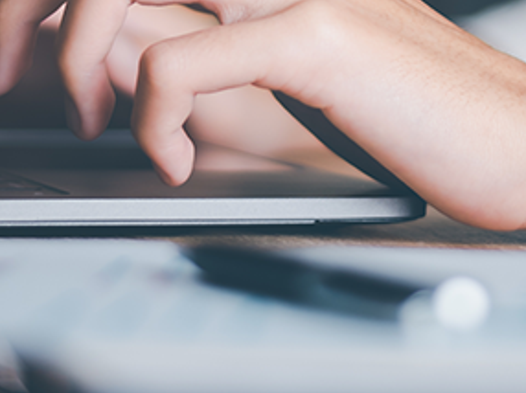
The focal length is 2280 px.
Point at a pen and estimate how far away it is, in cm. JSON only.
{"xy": [341, 285], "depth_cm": 53.0}
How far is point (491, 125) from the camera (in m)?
0.655
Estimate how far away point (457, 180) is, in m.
0.657
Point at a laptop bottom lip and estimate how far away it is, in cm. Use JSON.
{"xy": [37, 210], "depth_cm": 64.9}
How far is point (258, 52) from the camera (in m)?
0.638
